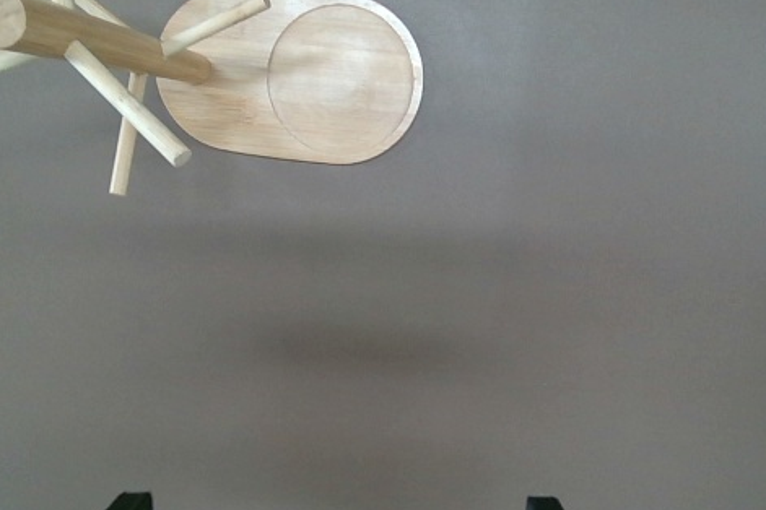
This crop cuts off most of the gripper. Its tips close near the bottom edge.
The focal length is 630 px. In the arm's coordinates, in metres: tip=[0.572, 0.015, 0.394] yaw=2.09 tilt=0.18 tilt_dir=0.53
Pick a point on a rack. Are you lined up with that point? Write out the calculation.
Rack: pixel (296, 73)
Going straight down, the gripper lands at: (369, 219)
Offset right in the picture ≈ -0.056 m
Offset up in the picture ≈ 0.122 m
Picture right, in the arm's axes = (cos(yaw), sin(yaw)) = (cos(2.09), sin(2.09)) = (-0.496, 0.868)
Picture up, in the arm's axes = (-sin(yaw), cos(yaw)) = (-0.868, -0.496)
Move = offset right × picture right + offset up × picture up = -0.056 × (-0.496, 0.868) + 0.122 × (-0.868, -0.496) = (-0.078, -0.109) m
New position = tip + move = (0.572, 0.015) + (-0.078, -0.109) = (0.494, -0.094) m
Length of the move = √((-0.078)² + (-0.109)²) = 0.134 m
Lined up (within 0.02 m)? 0.134 ≥ 0.02, so no
